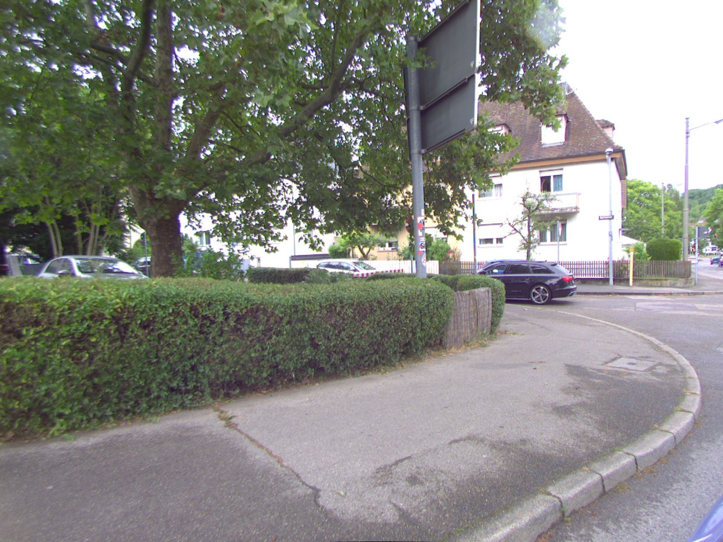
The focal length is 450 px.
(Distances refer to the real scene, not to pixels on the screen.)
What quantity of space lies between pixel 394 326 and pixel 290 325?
1376 millimetres

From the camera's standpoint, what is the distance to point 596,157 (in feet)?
79.3

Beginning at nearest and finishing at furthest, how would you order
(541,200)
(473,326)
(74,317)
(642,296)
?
(74,317)
(473,326)
(642,296)
(541,200)

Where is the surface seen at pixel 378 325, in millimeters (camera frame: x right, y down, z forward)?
(208, 617, 5241)

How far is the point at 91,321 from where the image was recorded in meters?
3.44

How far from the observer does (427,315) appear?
5905 millimetres

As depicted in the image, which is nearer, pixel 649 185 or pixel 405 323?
pixel 405 323

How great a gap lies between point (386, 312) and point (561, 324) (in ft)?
18.4

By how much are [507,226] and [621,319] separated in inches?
647

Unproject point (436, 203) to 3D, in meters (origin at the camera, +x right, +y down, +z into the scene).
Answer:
(1.57, -1.35, 9.28)

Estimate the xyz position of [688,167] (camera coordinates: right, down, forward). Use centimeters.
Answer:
(2064, -627, 2725)

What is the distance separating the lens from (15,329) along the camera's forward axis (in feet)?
10.8

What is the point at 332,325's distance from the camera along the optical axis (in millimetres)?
4943

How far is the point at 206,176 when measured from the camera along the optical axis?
8143 millimetres

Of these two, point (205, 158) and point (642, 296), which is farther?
point (642, 296)

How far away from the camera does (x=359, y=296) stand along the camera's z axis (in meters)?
4.93

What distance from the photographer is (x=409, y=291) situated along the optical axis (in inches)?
216

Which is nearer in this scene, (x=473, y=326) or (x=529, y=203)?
(x=473, y=326)

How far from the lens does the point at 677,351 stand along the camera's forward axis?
6.91 meters

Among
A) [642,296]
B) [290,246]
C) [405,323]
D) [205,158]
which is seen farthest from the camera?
[290,246]

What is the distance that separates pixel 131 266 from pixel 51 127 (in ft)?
22.0

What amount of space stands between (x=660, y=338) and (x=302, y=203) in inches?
273

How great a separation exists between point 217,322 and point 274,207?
8497mm
